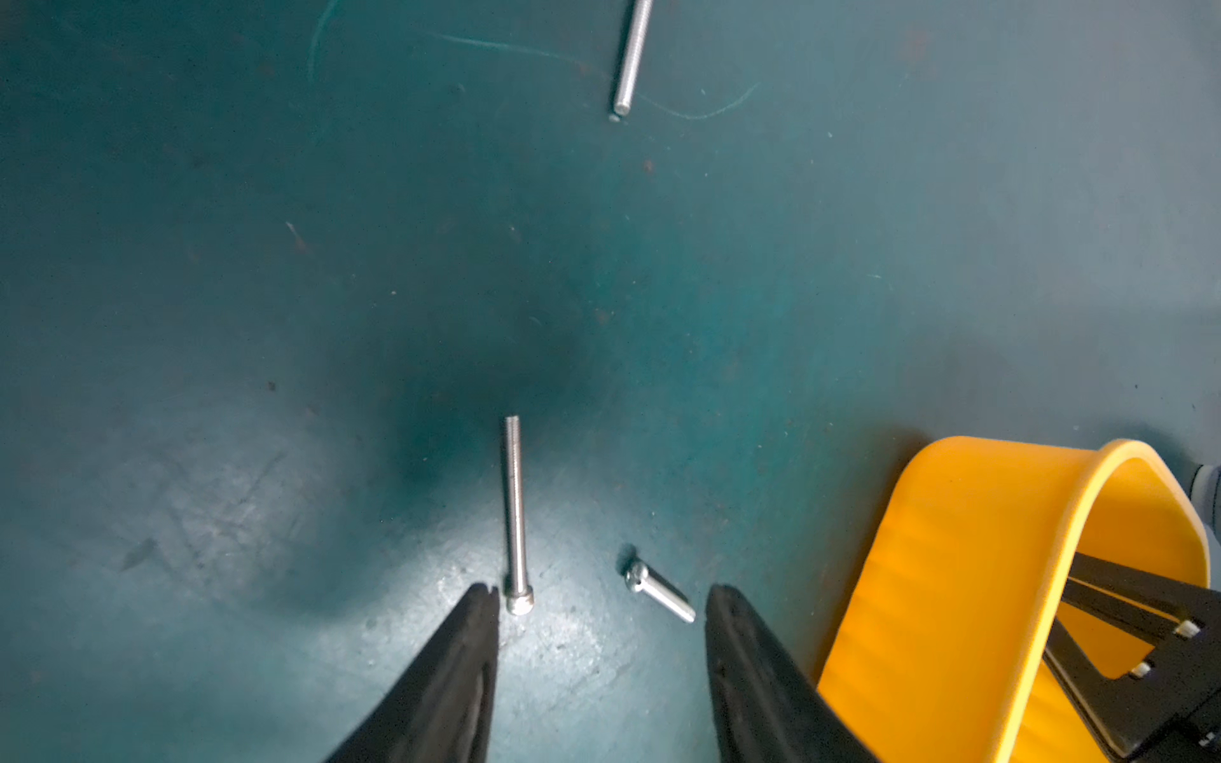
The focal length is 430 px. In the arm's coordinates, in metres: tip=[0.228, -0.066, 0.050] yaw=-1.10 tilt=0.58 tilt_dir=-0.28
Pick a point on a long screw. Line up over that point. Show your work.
Long screw: pixel (514, 509)
Going straight down, the gripper lands at: (552, 537)
Offset right in the picture ≈ -0.012 m
Offset up in the picture ≈ 0.010 m
Picture right, in the arm's axes = (cos(yaw), sin(yaw)) = (cos(-1.10), sin(-1.10)) = (0.454, -0.891)
Picture up, in the arm's axes = (-sin(yaw), cos(yaw)) = (0.891, 0.454)
Move = offset right * picture right + offset up * picture up = -0.012 * (0.454, -0.891) + 0.010 * (0.891, 0.454) = (0.003, 0.015) m
New position = tip + move = (0.228, -0.066) + (0.003, 0.015) = (0.231, -0.051) m
Length of the move = sqrt(0.003^2 + 0.015^2) = 0.015 m
Already lined up (within 0.02 m)? 0.015 < 0.02, so yes
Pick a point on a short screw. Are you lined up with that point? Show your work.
Short screw: pixel (659, 592)
Going straight down, the gripper lands at: (552, 537)
Offset right in the picture ≈ 0.037 m
Offset up in the picture ≈ -0.024 m
Picture right, in the arm's axes = (cos(yaw), sin(yaw)) = (cos(-1.10), sin(-1.10)) = (0.454, -0.891)
Picture up, in the arm's axes = (-sin(yaw), cos(yaw)) = (0.891, 0.454)
Move = offset right * picture right + offset up * picture up = 0.037 * (0.454, -0.891) + (-0.024) * (0.891, 0.454) = (-0.005, -0.044) m
New position = tip + move = (0.228, -0.066) + (-0.005, -0.044) = (0.223, -0.110) m
Length of the move = sqrt((-0.005)^2 + (-0.044)^2) = 0.044 m
Lined up (within 0.02 m)? 0.044 >= 0.02, so no
